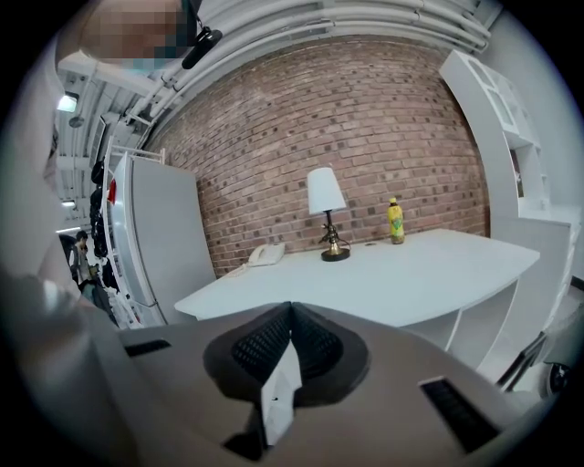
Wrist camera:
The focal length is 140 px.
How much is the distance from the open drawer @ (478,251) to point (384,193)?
I can't tell, because I don't see any open drawer.

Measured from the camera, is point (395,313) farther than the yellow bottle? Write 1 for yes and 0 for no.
0

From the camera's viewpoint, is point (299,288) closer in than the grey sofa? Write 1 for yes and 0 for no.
I'd need a view that shows the grey sofa, and this one doesn't.

